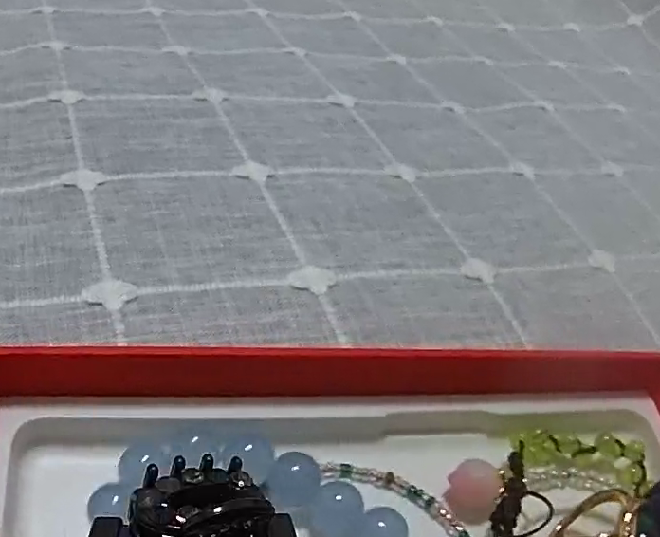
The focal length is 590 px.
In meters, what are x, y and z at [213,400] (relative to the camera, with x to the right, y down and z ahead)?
(-0.025, 0.029, 0.148)

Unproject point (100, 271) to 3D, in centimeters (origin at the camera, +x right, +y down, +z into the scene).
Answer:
(-7.8, 0.0, 22.9)

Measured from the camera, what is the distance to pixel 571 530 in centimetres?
14.7

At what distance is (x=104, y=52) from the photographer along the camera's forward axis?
366mm

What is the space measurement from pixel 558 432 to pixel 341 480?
0.202ft

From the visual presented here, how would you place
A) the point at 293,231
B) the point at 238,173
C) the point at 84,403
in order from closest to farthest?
the point at 84,403
the point at 293,231
the point at 238,173

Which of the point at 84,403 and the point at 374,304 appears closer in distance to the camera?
the point at 84,403

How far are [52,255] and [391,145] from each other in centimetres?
18.0

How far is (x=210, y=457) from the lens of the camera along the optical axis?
13.2 cm

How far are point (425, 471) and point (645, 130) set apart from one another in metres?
0.37

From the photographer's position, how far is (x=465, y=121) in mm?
385

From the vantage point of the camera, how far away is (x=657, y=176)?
0.39 m

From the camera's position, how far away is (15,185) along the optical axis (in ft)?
0.84

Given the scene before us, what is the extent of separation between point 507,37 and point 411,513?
460 millimetres

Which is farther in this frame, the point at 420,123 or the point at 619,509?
the point at 420,123

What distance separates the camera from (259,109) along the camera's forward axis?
0.34 metres

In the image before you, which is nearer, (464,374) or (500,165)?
(464,374)

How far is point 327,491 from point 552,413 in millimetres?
66

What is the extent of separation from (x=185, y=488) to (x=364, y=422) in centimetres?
5.4

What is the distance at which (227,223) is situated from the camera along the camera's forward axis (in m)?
0.27

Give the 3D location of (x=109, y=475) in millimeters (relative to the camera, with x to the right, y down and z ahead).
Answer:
(-45, 43, 133)

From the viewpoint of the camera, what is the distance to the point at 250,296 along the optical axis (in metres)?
0.24

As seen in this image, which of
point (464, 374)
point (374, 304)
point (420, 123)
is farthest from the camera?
point (420, 123)
